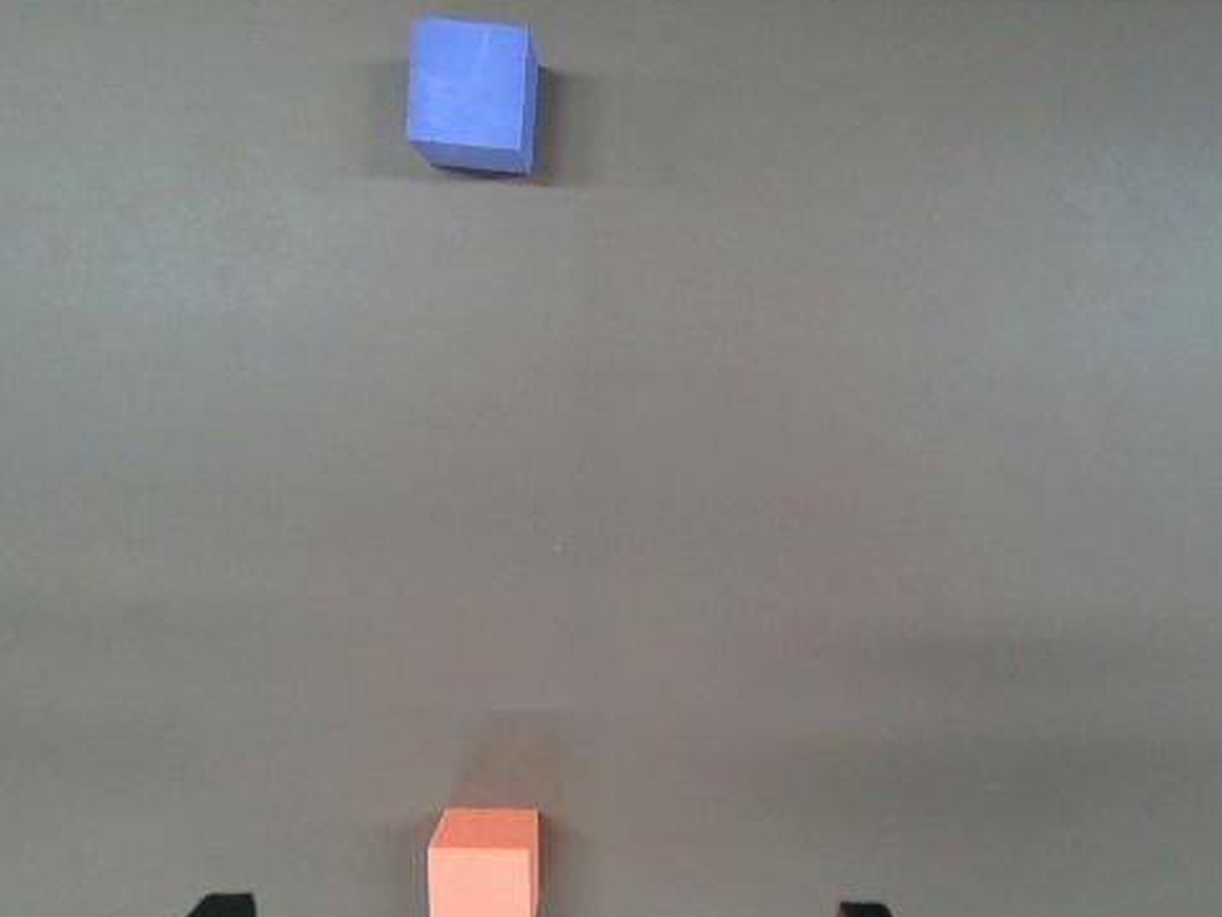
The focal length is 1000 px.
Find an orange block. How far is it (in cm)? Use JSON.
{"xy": [488, 849], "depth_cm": 58.8}
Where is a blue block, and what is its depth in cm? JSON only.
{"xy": [470, 119], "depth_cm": 50.1}
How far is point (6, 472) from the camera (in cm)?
59.7
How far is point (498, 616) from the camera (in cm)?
61.5
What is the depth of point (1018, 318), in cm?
58.3
